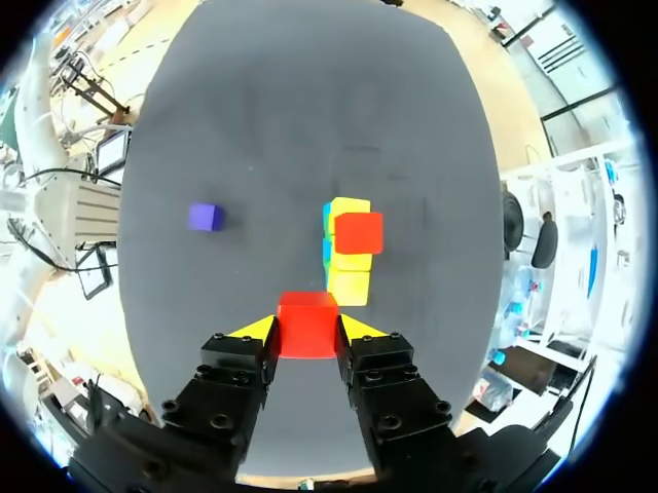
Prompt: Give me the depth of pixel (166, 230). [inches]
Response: 9.6 in

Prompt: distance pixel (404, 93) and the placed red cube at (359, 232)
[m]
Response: 0.296 m

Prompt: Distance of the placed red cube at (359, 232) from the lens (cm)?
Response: 15.1 cm

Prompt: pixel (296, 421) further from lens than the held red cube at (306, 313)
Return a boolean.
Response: true

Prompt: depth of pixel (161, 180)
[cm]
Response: 24.1 cm

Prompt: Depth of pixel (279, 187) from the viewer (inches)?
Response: 10.3 in

